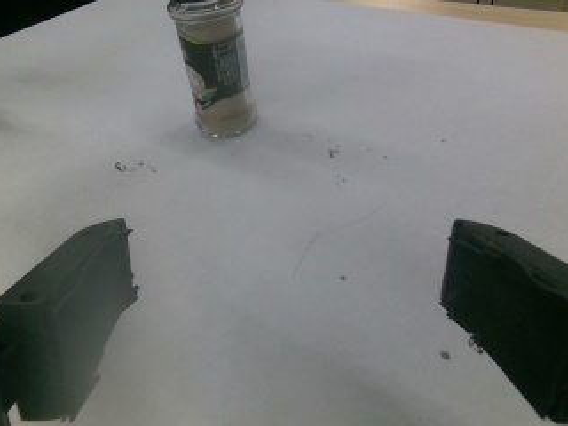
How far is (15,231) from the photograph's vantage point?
0.198 m

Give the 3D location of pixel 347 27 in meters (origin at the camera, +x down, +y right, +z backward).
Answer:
(-0.171, 0.057, -0.360)

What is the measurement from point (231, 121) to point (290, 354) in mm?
150

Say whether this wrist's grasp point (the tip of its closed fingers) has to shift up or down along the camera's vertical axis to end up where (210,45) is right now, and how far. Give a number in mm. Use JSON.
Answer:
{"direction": "up", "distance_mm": 97}

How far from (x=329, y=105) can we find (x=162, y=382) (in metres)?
0.200

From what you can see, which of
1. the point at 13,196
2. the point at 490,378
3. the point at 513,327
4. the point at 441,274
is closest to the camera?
the point at 513,327

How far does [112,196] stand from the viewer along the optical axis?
214 mm

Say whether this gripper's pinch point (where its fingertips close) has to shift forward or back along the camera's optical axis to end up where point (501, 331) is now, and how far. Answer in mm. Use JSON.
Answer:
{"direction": "back", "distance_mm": 33}

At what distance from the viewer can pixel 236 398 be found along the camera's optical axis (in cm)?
13.2

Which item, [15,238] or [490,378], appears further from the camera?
[15,238]

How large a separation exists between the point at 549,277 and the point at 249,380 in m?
0.100

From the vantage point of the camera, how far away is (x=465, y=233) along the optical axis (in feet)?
0.291

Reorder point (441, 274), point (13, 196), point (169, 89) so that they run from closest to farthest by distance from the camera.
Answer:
point (441, 274), point (13, 196), point (169, 89)

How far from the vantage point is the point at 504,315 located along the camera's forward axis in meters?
0.079

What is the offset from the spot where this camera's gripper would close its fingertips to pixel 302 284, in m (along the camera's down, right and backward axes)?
(0.024, 0.008, -0.051)

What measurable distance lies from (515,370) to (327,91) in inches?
9.19

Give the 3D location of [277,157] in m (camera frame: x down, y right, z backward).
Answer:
(-0.033, -0.004, -0.228)

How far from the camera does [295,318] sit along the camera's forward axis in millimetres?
153

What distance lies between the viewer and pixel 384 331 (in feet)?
0.484

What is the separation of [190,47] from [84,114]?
130 mm

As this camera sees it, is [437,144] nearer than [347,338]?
No

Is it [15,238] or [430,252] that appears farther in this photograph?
[15,238]

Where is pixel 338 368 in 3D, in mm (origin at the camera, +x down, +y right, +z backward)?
(55, 19, -139)

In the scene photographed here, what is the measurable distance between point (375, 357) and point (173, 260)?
3.81 inches

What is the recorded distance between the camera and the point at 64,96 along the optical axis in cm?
31.0

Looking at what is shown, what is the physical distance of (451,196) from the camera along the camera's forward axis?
196 mm

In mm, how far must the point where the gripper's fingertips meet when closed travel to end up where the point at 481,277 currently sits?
51
